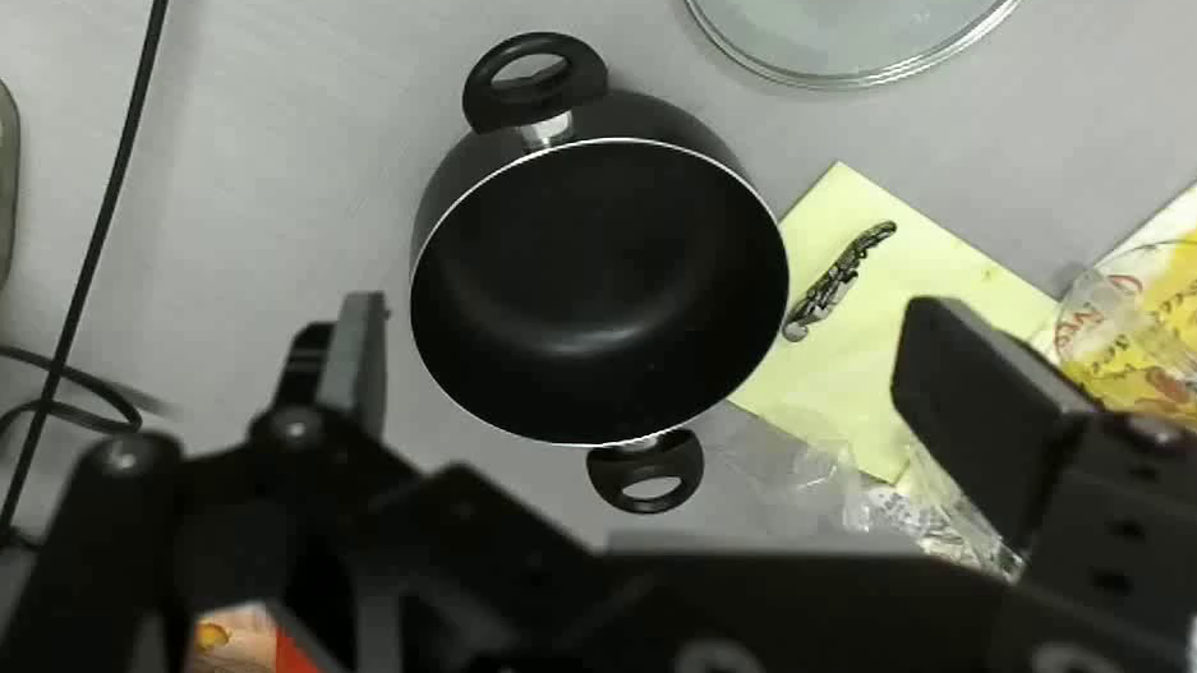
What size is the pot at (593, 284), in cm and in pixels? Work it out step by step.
True span ≈ 25.6 cm
Edge pixels: (437, 170), (751, 372)
Span in the image = sqrt((751 - 437)^2 + (372 - 170)^2) = 373 px
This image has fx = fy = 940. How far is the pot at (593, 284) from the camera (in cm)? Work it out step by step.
Distance = focal length * true span / span in the image = 940 * 25.6 / 373 = 64.5 cm
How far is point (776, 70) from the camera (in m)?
0.635
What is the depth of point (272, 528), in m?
0.115
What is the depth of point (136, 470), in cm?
10.5
